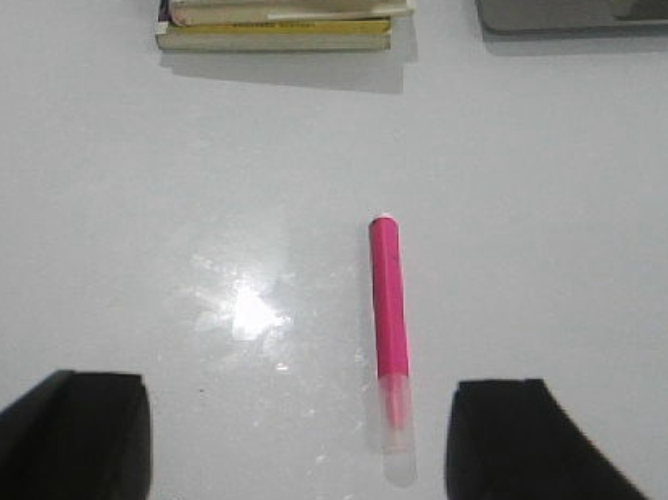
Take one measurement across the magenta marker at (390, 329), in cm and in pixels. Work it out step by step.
Real span ≈ 13.8 cm
Edges: (383, 216), (400, 482)
Apparent span = sqrt((400 - 383)^2 + (482 - 216)^2) = 267 px
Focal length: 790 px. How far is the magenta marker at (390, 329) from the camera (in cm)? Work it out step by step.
Depth = focal length * real span / apparent span = 790 * 13.8 / 267 = 40.8 cm
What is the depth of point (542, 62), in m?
0.51
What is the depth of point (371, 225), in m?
0.43
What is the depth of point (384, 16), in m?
0.52
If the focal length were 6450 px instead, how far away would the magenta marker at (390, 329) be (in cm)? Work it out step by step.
Depth = focal length * real span / apparent span = 6450 * 13.8 / 267 = 333.4 cm
